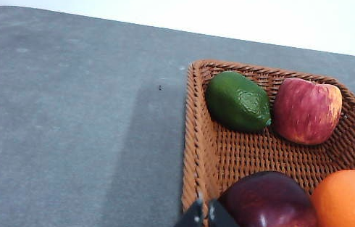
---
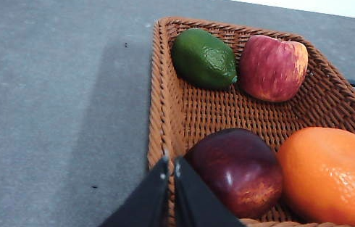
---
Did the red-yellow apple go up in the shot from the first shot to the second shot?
yes

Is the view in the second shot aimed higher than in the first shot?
no

